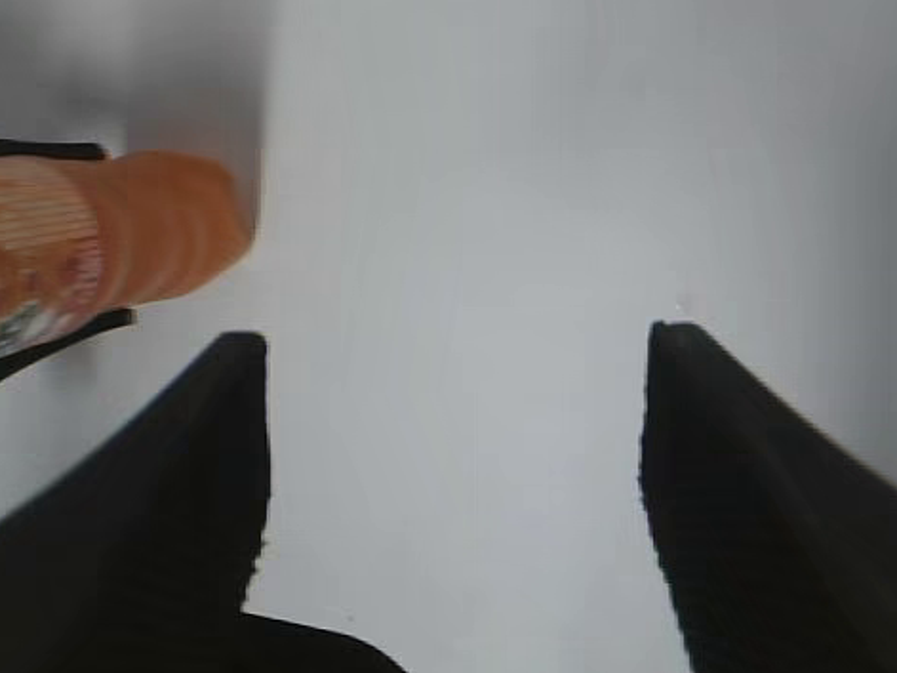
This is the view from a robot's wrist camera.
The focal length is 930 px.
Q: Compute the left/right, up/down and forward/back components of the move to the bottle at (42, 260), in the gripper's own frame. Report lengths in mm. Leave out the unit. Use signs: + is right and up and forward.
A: -114, -50, 137
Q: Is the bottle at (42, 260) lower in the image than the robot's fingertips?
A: no
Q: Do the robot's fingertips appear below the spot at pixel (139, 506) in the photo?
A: no
